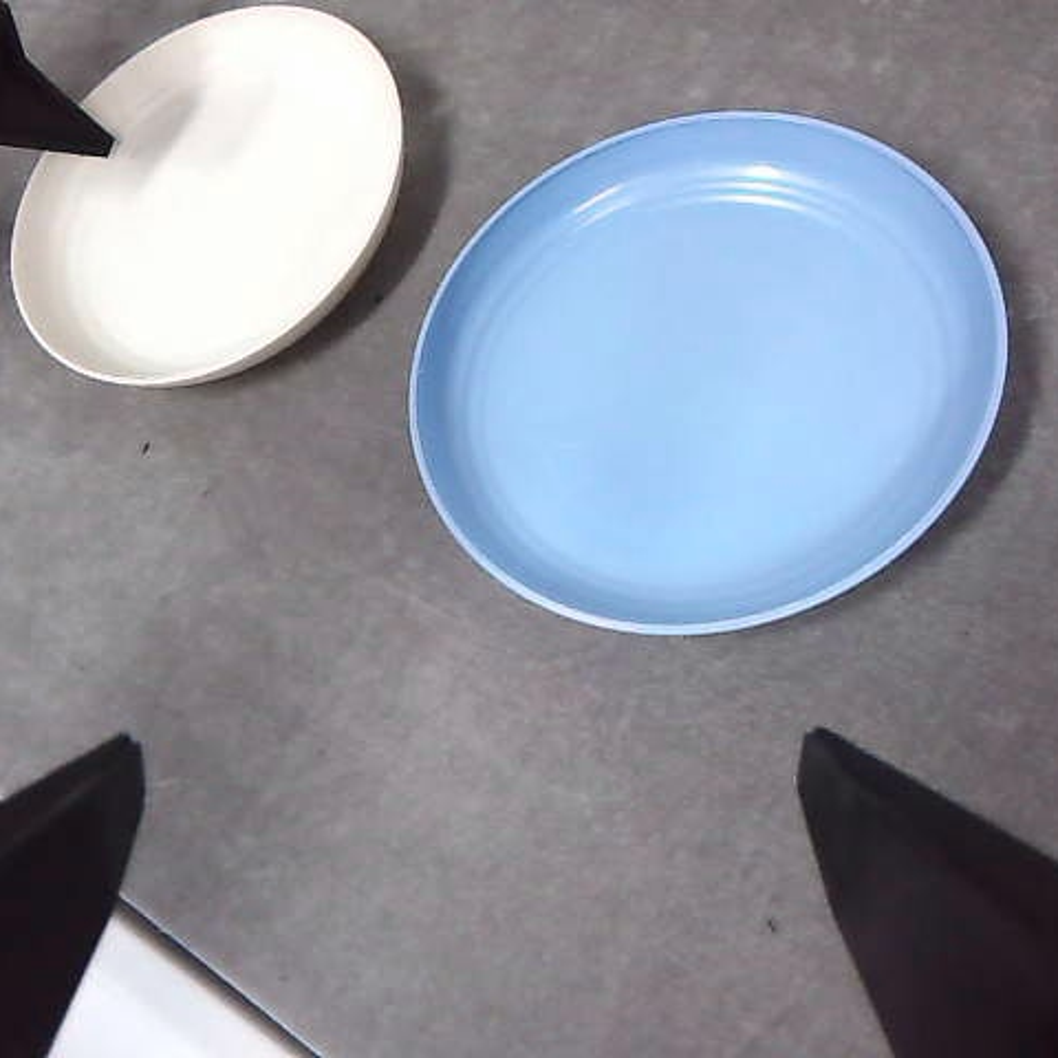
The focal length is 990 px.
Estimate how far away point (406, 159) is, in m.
0.448
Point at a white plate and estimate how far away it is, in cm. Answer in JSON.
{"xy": [201, 188], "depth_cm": 47.3}
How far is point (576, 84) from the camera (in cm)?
43.1
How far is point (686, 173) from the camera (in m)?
0.384
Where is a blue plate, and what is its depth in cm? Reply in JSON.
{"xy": [710, 364], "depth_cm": 35.9}
